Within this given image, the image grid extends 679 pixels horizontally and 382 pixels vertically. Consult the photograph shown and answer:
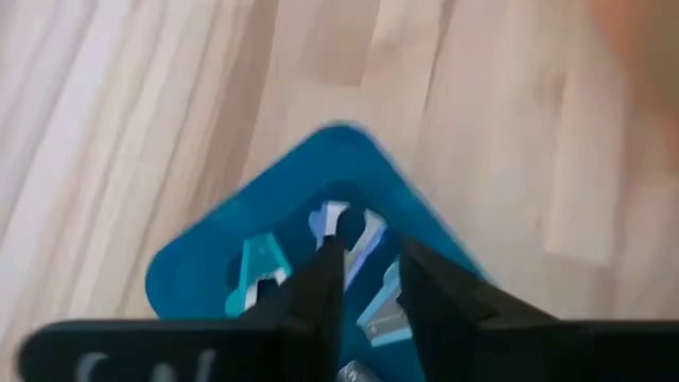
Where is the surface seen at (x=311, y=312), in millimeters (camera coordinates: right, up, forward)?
(-6, -21, 62)

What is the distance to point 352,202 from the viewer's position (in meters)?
0.22

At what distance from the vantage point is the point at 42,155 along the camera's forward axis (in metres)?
0.23

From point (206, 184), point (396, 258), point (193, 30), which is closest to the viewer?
point (396, 258)

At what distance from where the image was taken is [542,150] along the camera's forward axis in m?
0.23

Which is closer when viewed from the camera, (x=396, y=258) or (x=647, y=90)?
(x=396, y=258)

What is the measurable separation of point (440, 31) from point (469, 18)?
2.4cm

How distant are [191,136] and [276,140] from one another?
59mm

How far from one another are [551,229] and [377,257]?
11.6cm

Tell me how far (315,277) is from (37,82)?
0.948 ft

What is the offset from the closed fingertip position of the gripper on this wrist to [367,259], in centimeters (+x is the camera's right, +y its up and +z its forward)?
(0.5, -2.0, 9.6)

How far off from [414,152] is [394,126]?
0.02 meters

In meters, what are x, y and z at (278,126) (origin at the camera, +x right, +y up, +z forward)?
(-0.044, 0.046, 0.235)

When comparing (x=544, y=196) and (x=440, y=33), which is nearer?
(x=544, y=196)

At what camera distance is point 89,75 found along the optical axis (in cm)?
24.4

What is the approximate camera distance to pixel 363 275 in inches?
8.22

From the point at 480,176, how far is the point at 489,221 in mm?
30

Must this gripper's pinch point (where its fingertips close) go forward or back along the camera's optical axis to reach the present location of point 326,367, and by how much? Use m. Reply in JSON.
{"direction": "back", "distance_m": 0.040}

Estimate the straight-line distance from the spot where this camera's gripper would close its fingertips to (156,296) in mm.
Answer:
106

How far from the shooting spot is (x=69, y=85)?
0.24 meters

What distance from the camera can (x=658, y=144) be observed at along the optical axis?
0.23m

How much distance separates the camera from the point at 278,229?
0.718 ft

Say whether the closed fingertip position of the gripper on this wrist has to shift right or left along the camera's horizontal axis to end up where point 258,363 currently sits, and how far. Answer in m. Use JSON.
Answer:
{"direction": "left", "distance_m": 0.019}

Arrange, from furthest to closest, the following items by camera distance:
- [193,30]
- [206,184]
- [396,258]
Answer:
[193,30]
[206,184]
[396,258]

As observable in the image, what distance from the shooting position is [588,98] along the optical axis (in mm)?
235

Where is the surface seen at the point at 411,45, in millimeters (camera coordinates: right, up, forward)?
(49, 107, 244)
